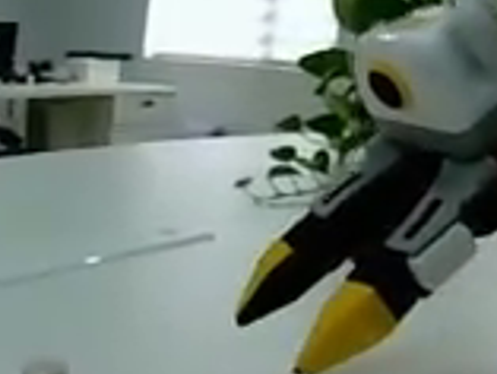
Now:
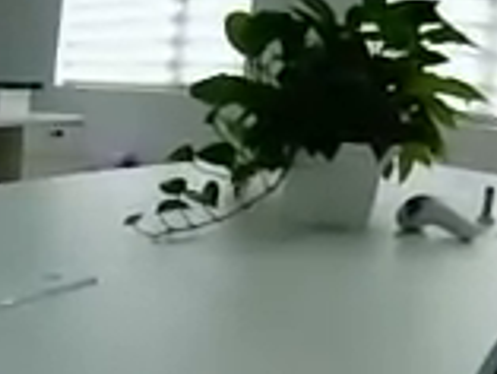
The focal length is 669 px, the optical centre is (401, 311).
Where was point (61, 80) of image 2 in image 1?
[151, 52]
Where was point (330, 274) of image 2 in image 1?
hidden
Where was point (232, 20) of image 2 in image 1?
out of view
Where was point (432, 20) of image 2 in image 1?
out of view
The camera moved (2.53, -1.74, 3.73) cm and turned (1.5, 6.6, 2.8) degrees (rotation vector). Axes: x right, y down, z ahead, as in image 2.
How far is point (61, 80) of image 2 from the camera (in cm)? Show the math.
Same point in image 1: (151, 52)
Lens distortion: too large to triangulate
Depth by eye ≈ 370.6 cm
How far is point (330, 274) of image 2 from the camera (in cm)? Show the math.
Same point in image 1: hidden, so can't triangulate
Depth by eye ≈ 73.2 cm
